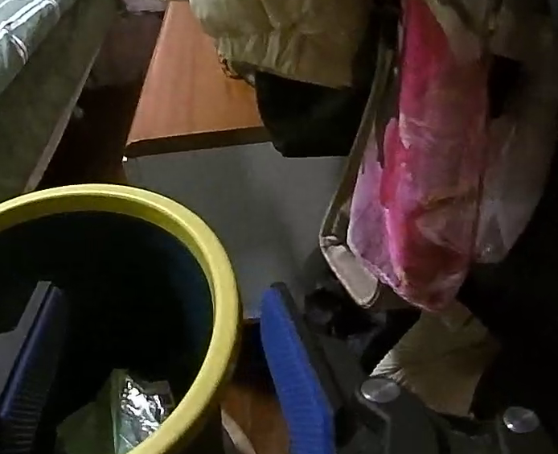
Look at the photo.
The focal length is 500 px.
What's the difference between how far the spot at pixel (x=111, y=222) is and how far the spot at pixel (x=422, y=241) is from the camera? I need it in cm. Roughly is fine.

12

In this picture, how far from the camera is the spot at pixel (x=97, y=430)? I need it in cm. Roughly is fine.

41

Distance to the spot at pixel (x=541, y=275) exceeds distance to the spot at pixel (x=289, y=345) by how much? I need it in cm. Roughly is fine.

9

